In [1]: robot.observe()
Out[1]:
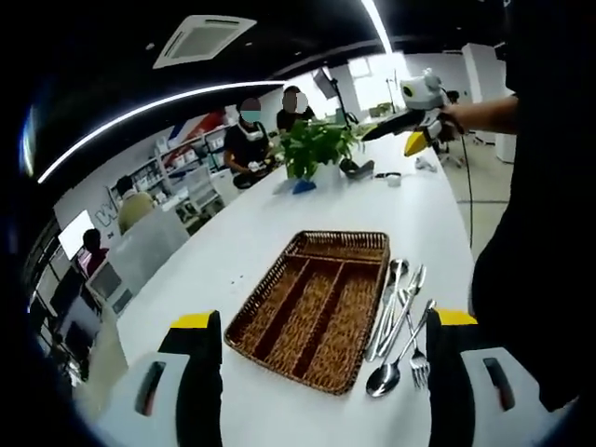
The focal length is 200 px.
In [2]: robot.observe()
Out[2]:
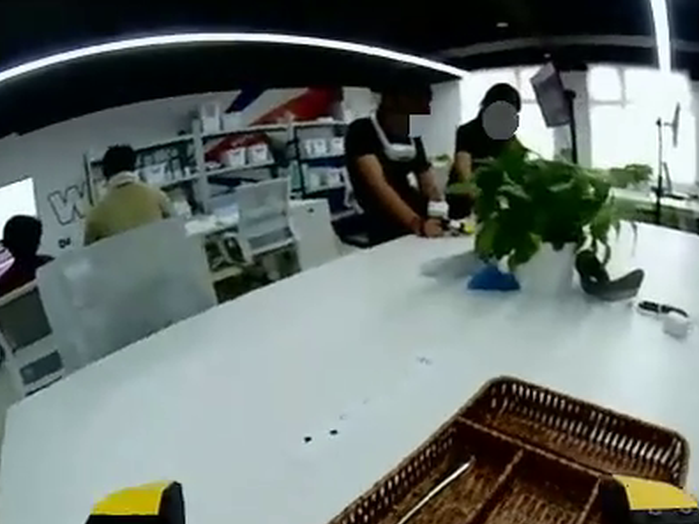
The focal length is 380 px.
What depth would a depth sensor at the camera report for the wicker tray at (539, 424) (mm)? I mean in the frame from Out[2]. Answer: 364 millimetres
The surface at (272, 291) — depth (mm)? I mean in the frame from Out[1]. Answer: 443 millimetres
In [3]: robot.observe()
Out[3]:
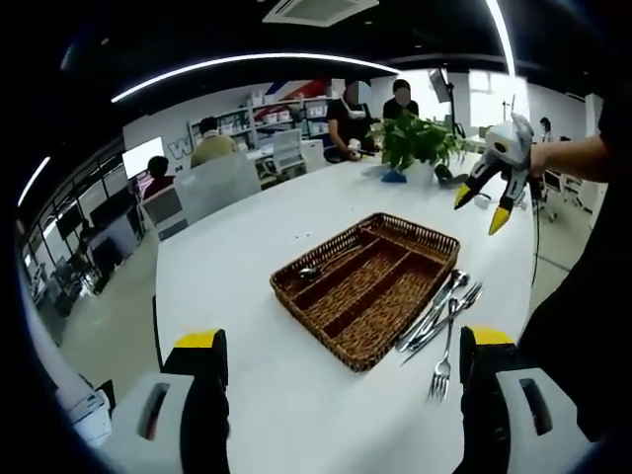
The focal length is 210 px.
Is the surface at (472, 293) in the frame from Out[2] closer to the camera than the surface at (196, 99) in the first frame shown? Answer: yes
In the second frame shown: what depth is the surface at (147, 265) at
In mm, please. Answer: 898 millimetres
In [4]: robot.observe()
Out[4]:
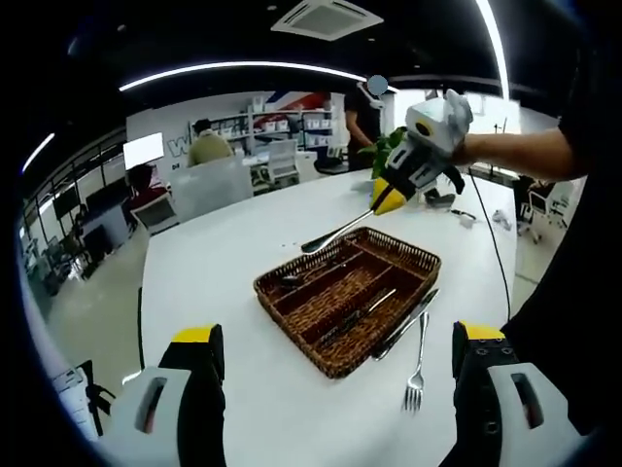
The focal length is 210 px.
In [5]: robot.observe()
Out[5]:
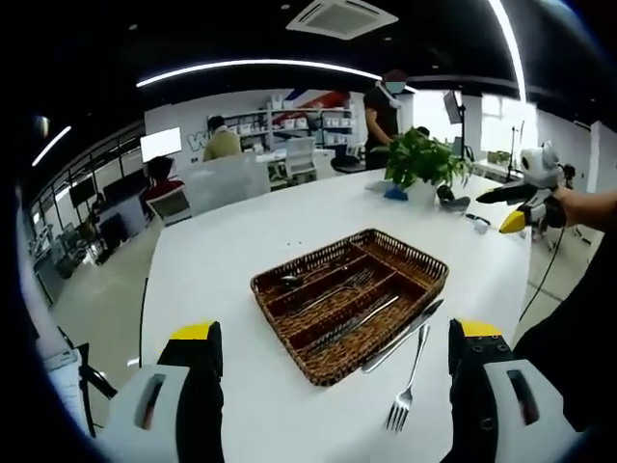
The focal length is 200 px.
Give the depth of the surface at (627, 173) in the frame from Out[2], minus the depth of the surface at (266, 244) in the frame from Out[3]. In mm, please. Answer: 2593 millimetres
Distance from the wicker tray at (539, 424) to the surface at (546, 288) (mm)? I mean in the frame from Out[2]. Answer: 442 millimetres
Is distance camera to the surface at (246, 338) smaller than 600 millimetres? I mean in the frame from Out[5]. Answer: yes
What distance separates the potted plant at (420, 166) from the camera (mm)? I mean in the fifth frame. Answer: 688 millimetres
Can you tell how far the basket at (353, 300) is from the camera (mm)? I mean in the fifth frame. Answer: 338 millimetres
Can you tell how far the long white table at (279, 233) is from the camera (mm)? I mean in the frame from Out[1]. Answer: 673 millimetres
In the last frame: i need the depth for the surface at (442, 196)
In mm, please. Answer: 785 millimetres
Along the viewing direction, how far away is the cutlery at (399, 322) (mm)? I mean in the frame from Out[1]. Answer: 297 millimetres
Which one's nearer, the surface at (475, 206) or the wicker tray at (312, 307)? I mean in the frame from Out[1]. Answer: the wicker tray at (312, 307)
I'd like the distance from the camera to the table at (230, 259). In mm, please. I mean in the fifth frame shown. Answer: 537 millimetres
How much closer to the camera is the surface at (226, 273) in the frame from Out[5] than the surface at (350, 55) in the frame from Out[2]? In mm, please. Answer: 4606 millimetres
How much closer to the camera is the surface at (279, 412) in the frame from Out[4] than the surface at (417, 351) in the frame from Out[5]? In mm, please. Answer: 67 millimetres
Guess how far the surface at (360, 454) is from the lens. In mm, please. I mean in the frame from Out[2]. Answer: 375 millimetres
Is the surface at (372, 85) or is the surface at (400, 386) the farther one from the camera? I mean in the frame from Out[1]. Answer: the surface at (372, 85)
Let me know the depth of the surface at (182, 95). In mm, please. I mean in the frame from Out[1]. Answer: 2720 millimetres
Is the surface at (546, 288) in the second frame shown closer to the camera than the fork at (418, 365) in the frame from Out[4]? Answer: no
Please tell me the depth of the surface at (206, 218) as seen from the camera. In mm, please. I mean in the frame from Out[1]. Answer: 2468 millimetres
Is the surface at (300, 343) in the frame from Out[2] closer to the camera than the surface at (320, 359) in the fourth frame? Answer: no
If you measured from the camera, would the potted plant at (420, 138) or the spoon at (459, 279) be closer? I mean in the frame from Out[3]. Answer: the spoon
